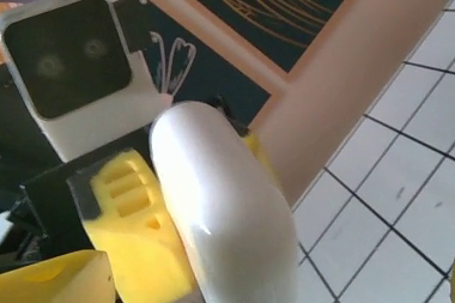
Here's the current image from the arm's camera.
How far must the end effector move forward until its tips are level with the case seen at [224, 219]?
0.4 in

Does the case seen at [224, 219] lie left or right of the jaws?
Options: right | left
left

